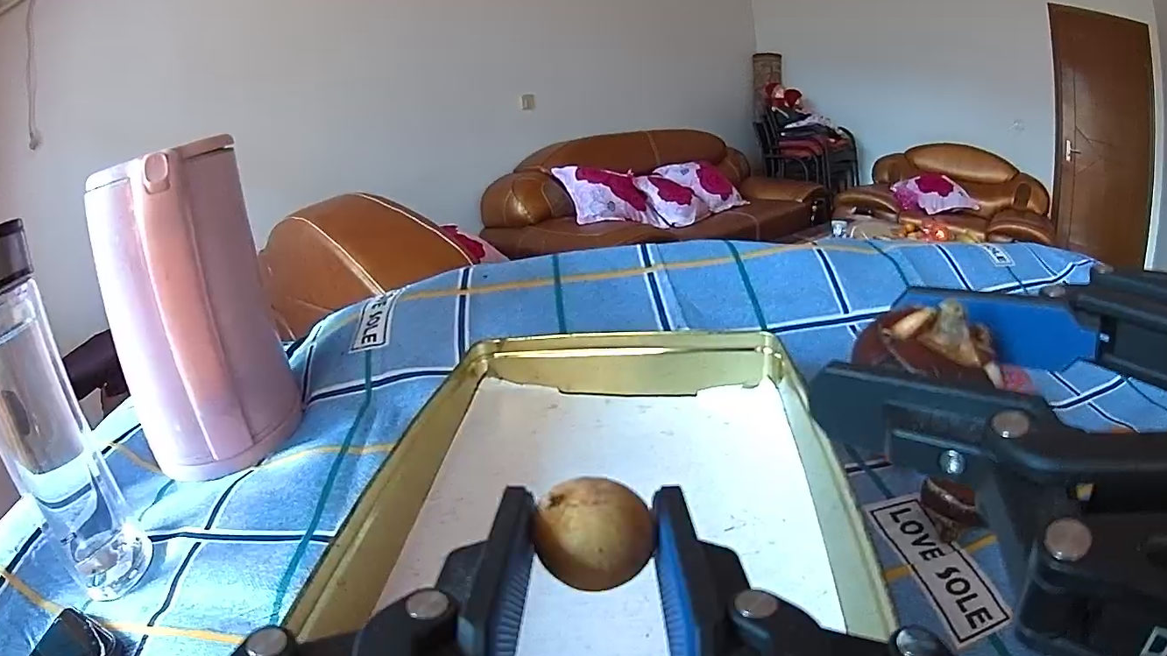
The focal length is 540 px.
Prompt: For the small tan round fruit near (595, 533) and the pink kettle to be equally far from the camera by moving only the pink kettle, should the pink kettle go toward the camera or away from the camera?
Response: Toward the camera.

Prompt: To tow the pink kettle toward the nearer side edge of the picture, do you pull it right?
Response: No.

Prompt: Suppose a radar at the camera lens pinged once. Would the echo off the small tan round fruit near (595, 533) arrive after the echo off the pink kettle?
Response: No.

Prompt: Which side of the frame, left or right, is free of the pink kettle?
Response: Right.

